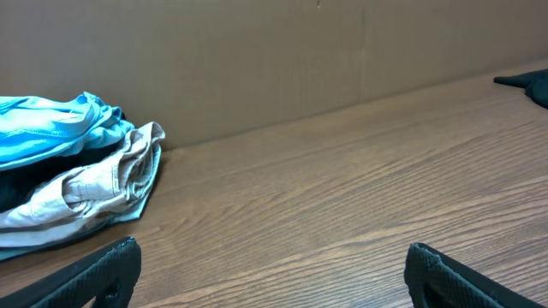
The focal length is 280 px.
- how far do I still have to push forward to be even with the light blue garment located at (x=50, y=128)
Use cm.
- 23.4 centimetres
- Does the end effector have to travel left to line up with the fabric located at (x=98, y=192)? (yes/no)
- yes
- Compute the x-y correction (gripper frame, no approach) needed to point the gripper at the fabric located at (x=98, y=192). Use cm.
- left 22.0 centimetres and down 12.2 centimetres
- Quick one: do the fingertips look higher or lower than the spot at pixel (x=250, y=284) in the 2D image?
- higher
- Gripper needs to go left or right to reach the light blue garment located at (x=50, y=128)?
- left
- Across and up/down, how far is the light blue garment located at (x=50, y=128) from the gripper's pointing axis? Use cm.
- left 26.5 centimetres and down 4.3 centimetres
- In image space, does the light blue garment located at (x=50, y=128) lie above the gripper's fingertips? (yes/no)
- yes
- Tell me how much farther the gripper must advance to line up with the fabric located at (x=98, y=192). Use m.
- 0.216 metres
